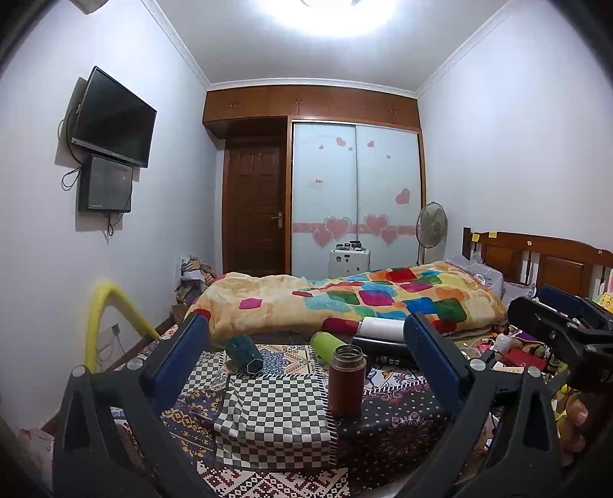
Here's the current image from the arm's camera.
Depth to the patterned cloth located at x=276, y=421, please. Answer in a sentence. From where the picture was taken, the patterned cloth located at x=276, y=421 is about 0.307 metres away.
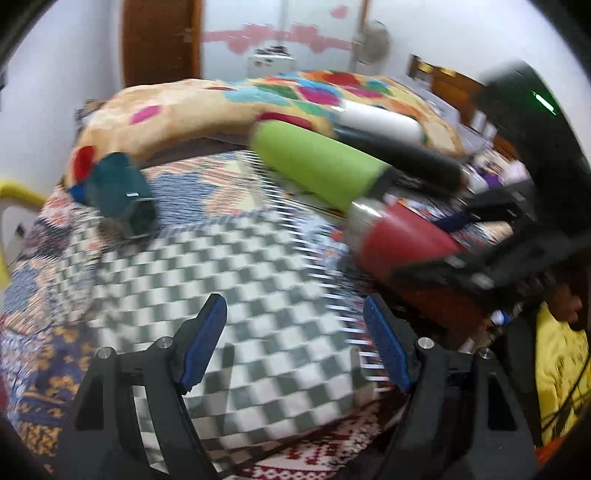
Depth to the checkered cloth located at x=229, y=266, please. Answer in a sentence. From where the picture was taken, the checkered cloth located at x=229, y=266 is about 0.176 metres away.
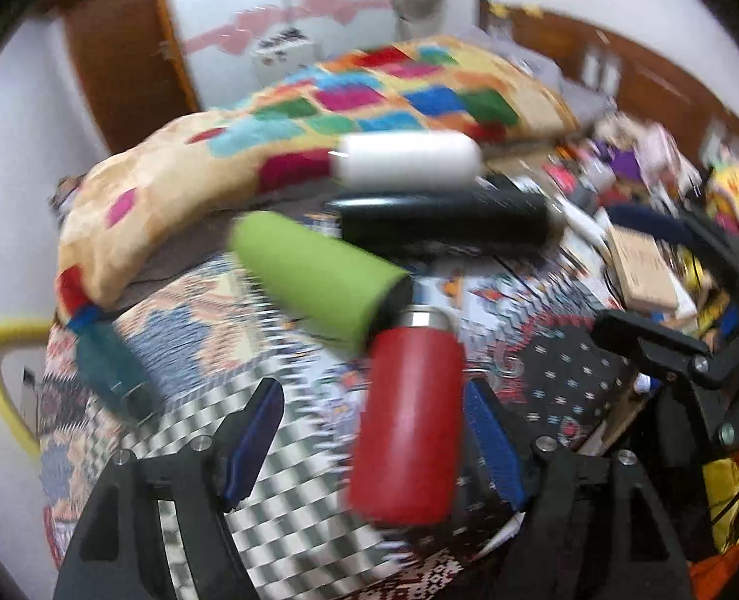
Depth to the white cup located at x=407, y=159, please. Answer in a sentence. From where the picture was taken, the white cup located at x=407, y=159 is about 0.255 metres away.
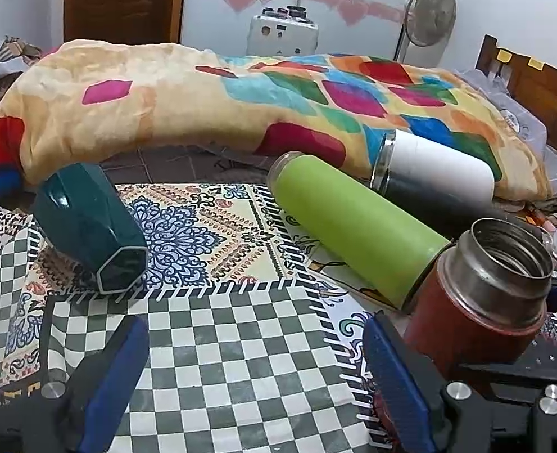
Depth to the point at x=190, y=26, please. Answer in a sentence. From where the picture was taken, the point at x=190, y=26 is about 1.753 metres away.
